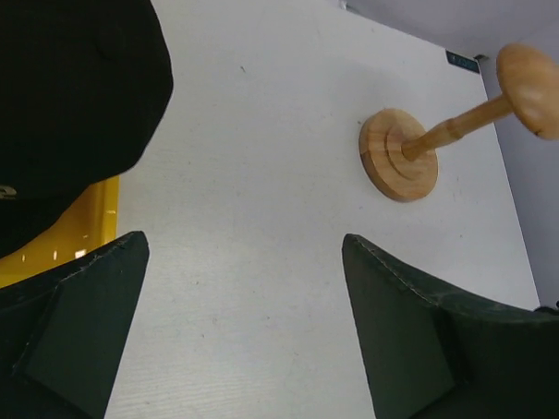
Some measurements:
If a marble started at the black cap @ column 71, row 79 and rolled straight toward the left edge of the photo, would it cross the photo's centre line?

no

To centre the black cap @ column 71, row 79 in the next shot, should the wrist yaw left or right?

left

